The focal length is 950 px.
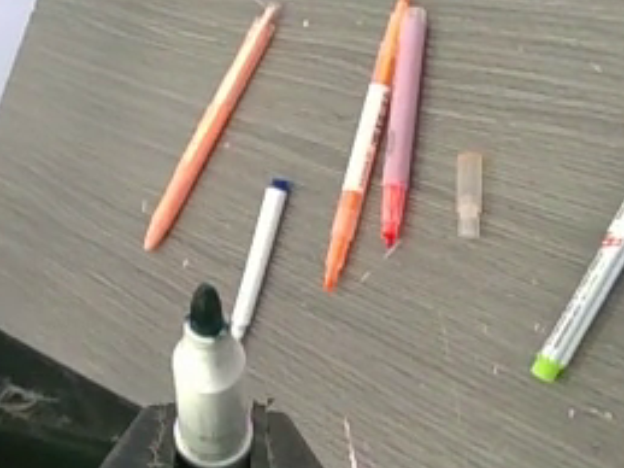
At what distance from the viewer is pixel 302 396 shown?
419mm

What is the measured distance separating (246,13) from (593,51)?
0.682 feet

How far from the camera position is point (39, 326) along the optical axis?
22.74 inches

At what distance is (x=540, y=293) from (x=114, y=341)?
0.259 m

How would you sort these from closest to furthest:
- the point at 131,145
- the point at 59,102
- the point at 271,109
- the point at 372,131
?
1. the point at 372,131
2. the point at 271,109
3. the point at 131,145
4. the point at 59,102

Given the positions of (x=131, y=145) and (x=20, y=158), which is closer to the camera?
(x=131, y=145)

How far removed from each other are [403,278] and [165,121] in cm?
20.3

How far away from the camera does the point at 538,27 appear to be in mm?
387

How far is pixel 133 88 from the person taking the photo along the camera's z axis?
56.9 cm

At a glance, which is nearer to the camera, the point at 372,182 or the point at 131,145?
the point at 372,182

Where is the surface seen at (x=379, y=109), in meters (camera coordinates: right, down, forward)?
(0.028, -0.053, 0.423)

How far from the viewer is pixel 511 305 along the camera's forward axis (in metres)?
0.361

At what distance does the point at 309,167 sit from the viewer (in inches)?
17.79

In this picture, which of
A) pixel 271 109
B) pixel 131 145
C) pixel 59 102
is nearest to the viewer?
pixel 271 109

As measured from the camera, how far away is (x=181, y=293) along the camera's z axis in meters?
0.492

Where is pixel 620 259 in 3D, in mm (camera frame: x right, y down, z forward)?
(103, 9, 330)

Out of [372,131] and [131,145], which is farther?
[131,145]

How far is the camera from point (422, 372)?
380 mm

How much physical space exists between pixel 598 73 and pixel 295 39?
0.168 m

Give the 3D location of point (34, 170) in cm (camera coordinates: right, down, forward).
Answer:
(-18.7, -4.3, 62.8)

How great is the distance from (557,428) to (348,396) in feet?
0.314

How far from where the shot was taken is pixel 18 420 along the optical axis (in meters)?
0.146

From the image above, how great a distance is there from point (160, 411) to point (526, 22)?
296mm
